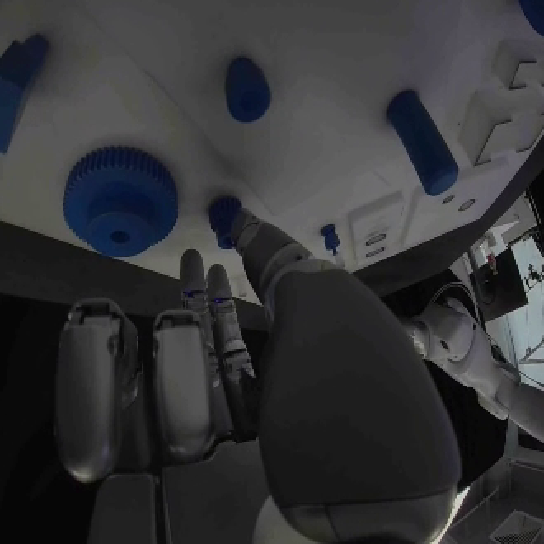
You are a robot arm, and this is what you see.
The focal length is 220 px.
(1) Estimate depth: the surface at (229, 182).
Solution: 12.5 cm
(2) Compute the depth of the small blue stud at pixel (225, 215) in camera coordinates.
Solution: 13.0 cm
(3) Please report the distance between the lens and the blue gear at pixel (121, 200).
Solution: 8.7 cm
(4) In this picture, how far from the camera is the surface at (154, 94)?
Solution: 7.0 cm
